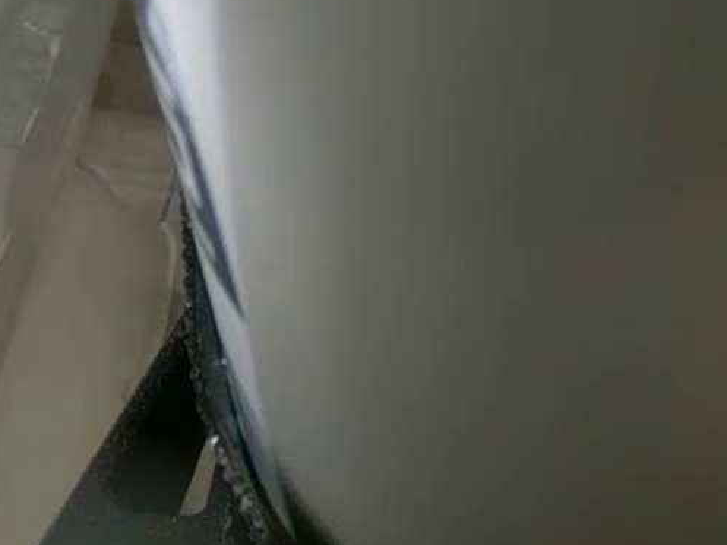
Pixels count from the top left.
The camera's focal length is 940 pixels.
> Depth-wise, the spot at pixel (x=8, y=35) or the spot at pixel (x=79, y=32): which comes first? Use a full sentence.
Of the spot at pixel (x=8, y=35) and the spot at pixel (x=79, y=32), the lower depth value goes to the spot at pixel (x=8, y=35).
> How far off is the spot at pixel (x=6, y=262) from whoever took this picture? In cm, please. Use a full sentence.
The photo places the spot at pixel (x=6, y=262) at a depth of 21.0 cm.
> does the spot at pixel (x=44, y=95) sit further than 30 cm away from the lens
no
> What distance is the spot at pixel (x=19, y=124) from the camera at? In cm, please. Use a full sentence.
The distance between the lens and the spot at pixel (x=19, y=124) is 20.6 cm.
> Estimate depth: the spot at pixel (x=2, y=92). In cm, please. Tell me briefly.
The depth of the spot at pixel (x=2, y=92) is 20.0 cm.
